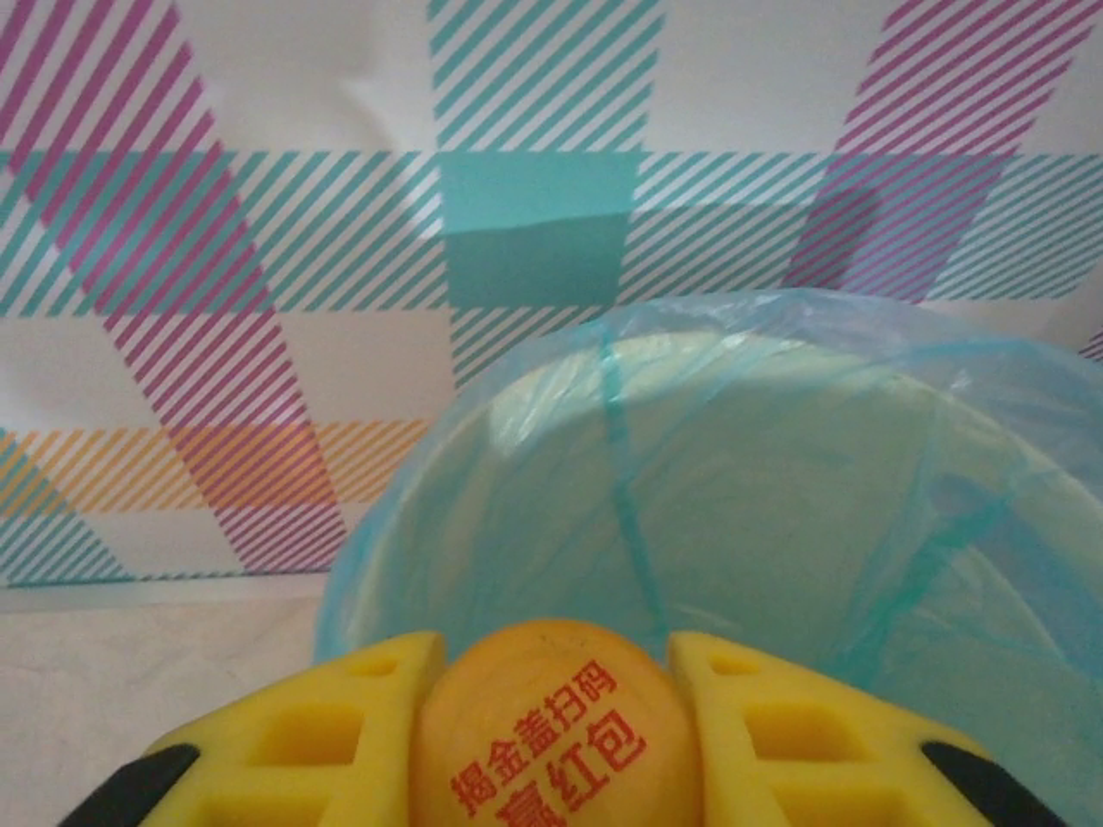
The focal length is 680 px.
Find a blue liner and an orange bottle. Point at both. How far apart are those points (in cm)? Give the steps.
Blue liner: pixel (828, 500), depth ~ 28.8 cm
Orange bottle: pixel (552, 690), depth ~ 7.2 cm
Offset in the image plane ~ 12.1 cm
Depth offset = 28.8 - 7.2 = 21.6 cm
Distance = sqrt(offset in the image plane**2 + depth offset**2) = sqrt(12.1**2 + 21.6**2) = 24.8 cm
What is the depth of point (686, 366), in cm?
26.7
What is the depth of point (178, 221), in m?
0.299
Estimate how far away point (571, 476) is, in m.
0.295
